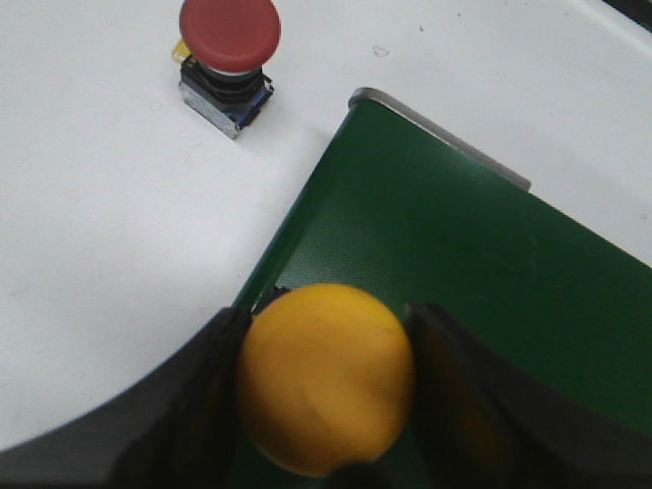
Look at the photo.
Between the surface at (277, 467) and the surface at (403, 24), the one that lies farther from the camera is the surface at (403, 24).
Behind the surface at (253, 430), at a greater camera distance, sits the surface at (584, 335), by 9 cm.
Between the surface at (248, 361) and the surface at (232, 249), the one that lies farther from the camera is the surface at (232, 249).
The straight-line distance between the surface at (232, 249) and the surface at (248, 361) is 15 cm.
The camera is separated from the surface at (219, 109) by 24 cm.
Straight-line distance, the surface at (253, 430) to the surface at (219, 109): 17 cm.
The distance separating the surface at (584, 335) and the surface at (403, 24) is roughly 20 cm.
